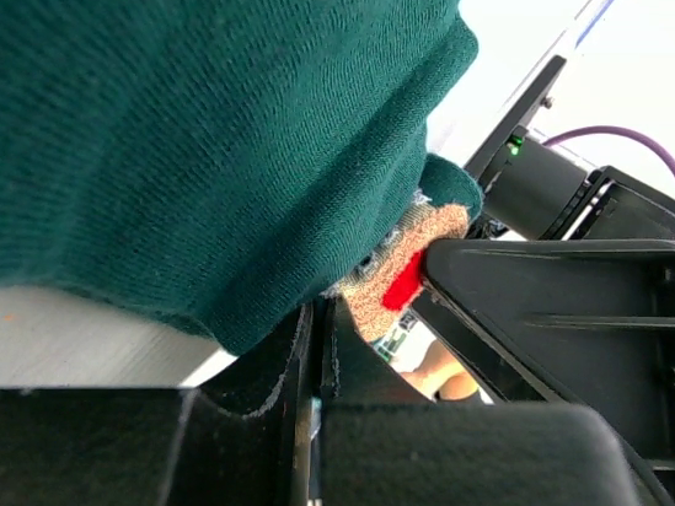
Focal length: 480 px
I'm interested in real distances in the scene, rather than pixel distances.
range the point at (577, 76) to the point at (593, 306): 53.9 cm
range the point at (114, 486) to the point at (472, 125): 26.2 cm
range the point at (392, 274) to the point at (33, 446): 12.2 cm
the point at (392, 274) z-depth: 14.8 cm
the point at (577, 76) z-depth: 58.1 cm
